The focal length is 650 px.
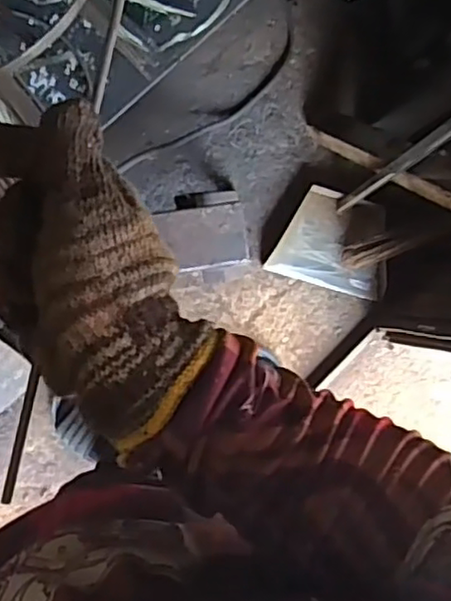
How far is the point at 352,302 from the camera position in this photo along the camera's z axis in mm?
1308

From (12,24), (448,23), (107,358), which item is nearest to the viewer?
(107,358)

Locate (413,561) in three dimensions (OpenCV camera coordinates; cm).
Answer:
(8.6, 11.9, 30.2)

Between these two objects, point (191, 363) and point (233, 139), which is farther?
point (233, 139)

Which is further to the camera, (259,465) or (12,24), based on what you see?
(12,24)

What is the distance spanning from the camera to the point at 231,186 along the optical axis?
1289mm

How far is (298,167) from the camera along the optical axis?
1.284m

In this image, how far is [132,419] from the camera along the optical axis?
0.996 feet

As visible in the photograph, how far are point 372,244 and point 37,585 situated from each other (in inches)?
40.64

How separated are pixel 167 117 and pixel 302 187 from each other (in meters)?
0.299

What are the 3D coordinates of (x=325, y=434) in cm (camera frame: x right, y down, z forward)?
(4.8, 6.4, 31.5)

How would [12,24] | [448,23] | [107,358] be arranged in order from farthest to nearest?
1. [448,23]
2. [12,24]
3. [107,358]

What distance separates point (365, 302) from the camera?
1.305 metres

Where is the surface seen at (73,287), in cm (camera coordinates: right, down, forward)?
(-6.6, -0.6, 28.6)

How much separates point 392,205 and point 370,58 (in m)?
0.304

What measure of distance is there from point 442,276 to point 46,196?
976mm

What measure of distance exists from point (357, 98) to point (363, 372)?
1.854 feet

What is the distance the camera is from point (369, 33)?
126.7 cm

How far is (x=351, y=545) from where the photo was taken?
1.008ft

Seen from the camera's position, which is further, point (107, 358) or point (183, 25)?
point (183, 25)

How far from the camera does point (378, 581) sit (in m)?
0.305

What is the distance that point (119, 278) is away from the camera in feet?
0.955

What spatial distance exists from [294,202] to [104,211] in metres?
1.008
